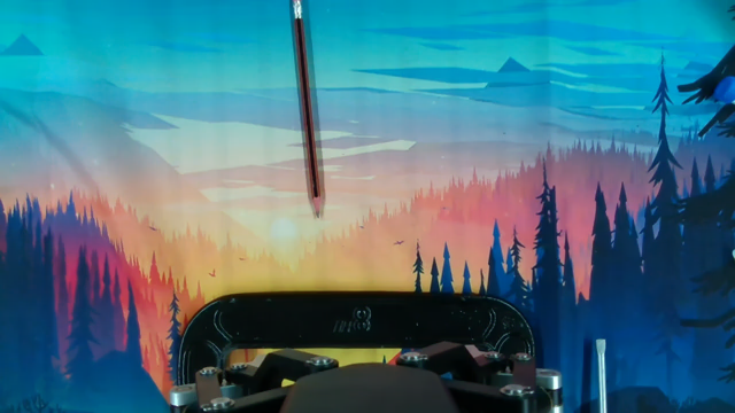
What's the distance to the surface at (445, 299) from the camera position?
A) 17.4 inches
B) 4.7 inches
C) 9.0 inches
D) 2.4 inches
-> A
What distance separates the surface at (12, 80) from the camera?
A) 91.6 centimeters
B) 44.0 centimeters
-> B
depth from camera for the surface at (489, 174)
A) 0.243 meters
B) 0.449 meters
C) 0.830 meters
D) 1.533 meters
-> B
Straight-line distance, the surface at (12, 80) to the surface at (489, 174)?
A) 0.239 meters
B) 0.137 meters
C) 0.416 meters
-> C
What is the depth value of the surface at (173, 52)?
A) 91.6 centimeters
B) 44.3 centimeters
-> B
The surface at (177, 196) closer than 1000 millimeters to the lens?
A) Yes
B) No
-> A
